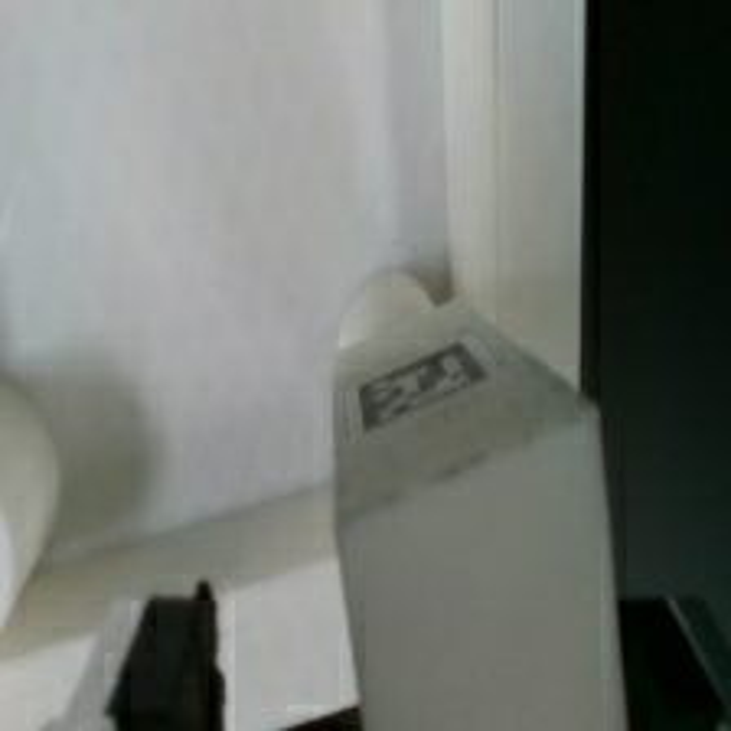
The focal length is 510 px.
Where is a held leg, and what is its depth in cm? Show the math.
Location: (458, 491)
Opposite edges: (338, 515), (605, 492)
Apparent span = √((605 − 338)² + (515 − 492)²) = 268 px
Physical span ≈ 3.7 cm
Distance = focal length × physical span ÷ apparent span = 510 × 3.7 ÷ 268 = 7.0 cm
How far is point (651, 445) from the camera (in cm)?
17.1
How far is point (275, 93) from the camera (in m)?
0.14
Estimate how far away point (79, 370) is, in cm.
14.3
